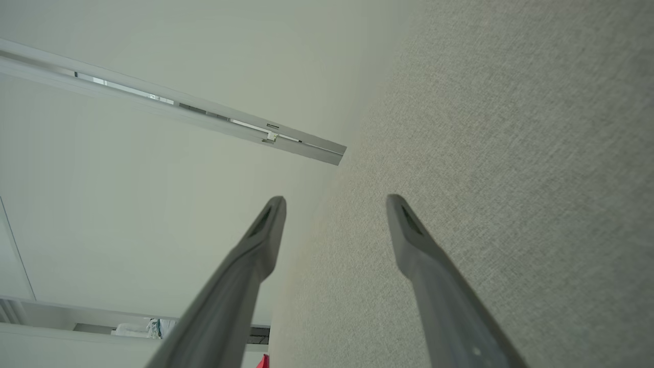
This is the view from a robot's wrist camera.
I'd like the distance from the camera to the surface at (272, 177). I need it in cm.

Around 84.0 cm.

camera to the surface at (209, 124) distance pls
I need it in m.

Around 0.724 m.

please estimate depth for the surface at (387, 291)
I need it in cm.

Around 22.7 cm.

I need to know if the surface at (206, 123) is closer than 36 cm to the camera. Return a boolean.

False

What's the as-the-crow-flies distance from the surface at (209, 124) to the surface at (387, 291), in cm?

Around 68.7 cm.

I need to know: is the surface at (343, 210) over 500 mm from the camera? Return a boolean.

False

